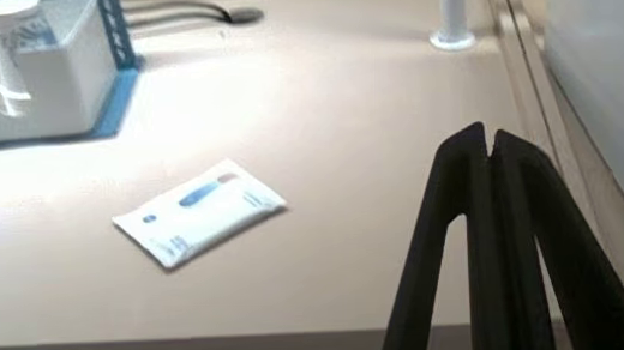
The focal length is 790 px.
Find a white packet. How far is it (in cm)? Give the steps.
Position in the image: (210, 206)
Opposite edges: (140, 244), (259, 182)
Apparent span = √((259 − 140)² + (244 − 182)²) = 134 px
True span ≈ 11.8 cm
Distance = focal length × true span ÷ apparent span = 790 × 11.8 ÷ 134 = 69.6 cm
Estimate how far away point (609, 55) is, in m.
0.687
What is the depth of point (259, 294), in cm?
61.6
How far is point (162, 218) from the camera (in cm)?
69.4
